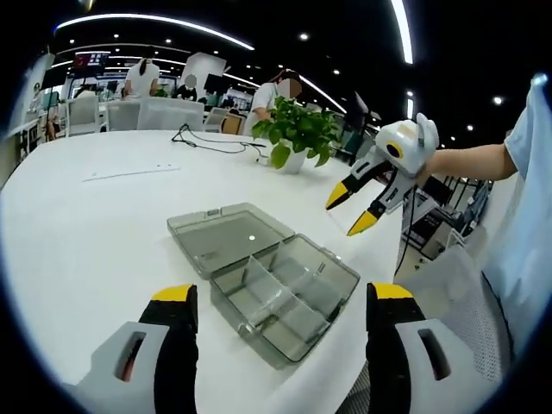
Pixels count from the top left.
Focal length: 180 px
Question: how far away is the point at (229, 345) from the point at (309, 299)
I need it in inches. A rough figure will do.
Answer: 5

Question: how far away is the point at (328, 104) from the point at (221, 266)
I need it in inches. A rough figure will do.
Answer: 241

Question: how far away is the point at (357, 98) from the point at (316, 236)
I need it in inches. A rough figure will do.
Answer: 79

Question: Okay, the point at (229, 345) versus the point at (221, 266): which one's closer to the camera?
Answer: point at (229, 345)

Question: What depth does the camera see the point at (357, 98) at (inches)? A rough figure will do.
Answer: 67

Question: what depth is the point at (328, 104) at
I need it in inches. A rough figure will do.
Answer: 200

